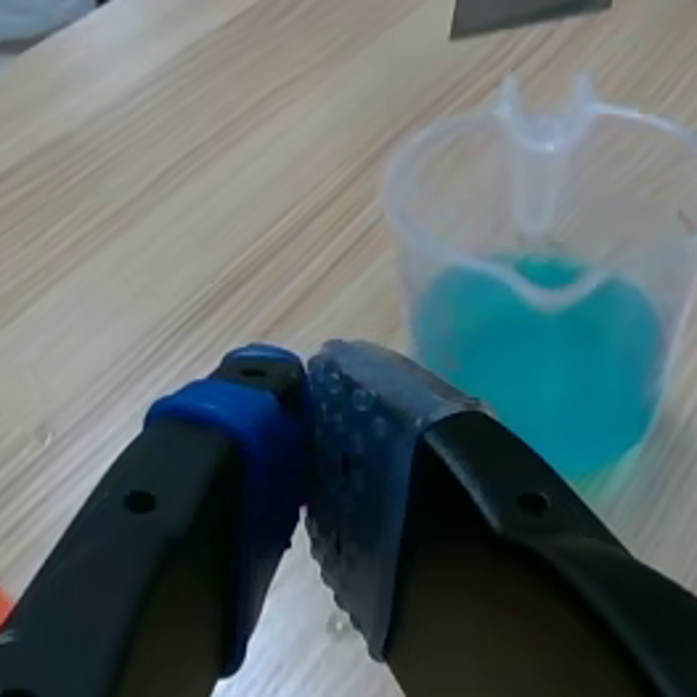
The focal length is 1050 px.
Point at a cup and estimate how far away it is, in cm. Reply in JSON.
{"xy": [552, 253], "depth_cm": 34.7}
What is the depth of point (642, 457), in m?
0.325
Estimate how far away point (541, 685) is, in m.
0.074
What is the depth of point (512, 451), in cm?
8.9
